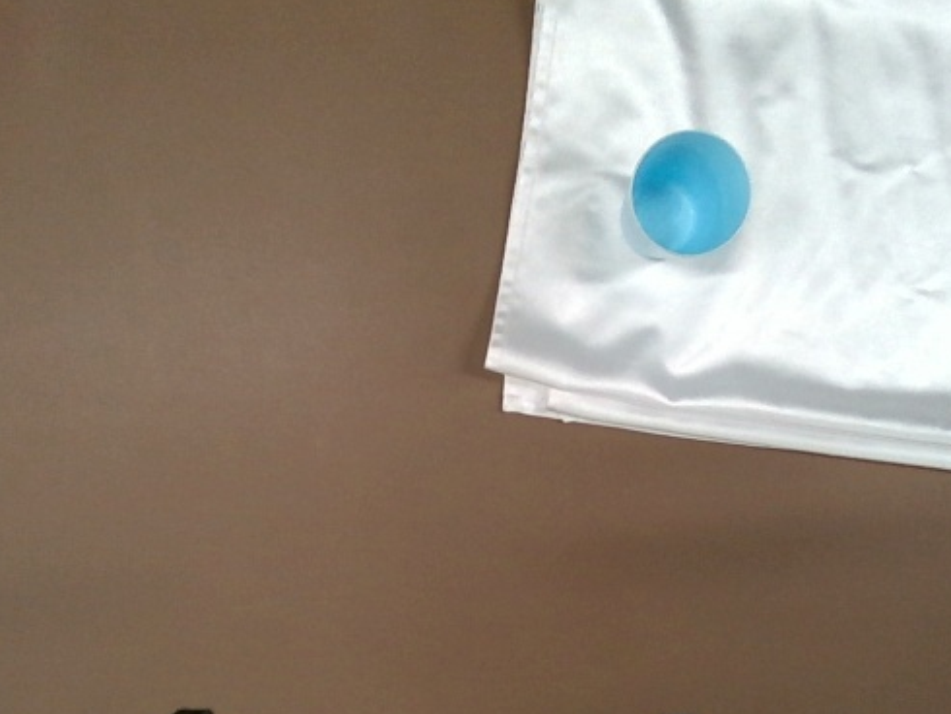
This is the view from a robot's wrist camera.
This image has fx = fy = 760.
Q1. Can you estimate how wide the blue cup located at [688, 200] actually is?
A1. Probably around 7.9 cm.

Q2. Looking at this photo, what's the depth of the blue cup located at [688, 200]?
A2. 51.5 cm.

